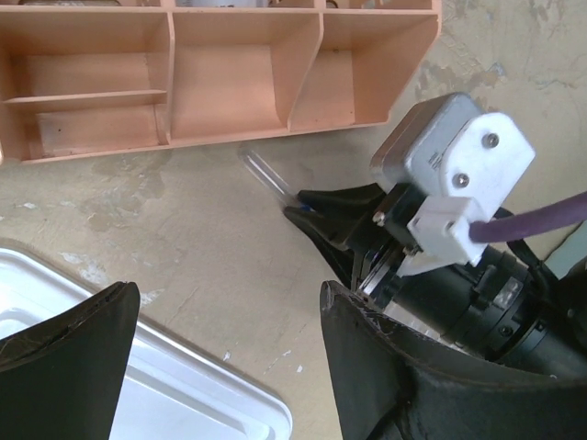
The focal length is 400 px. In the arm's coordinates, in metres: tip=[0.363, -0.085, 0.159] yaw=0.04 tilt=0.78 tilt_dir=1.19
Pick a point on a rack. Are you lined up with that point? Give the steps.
Rack: at (62, 56)
Going straight down, the gripper lands at: (160, 233)
Offset right in the picture: about -0.058 m
Offset up in the picture: about 0.110 m
Picture right, in the arm's axes = (cos(yaw), sin(yaw)) = (cos(0.04), sin(0.04)) = (0.999, 0.040)
Picture up, in the arm's axes = (-sin(yaw), cos(yaw)) = (-0.040, 0.999)
Move = offset right * picture right + offset up * picture up = -0.058 * (0.999, 0.040) + 0.110 * (-0.040, 0.999) = (-0.062, 0.108) m
Goal = tip + move = (0.363, -0.085) + (-0.062, 0.108) = (0.301, 0.023) m
Length of the move = sqrt((-0.062)^2 + 0.108^2) = 0.125 m
Lined up (within 0.02 m)? 0.125 >= 0.02, so no
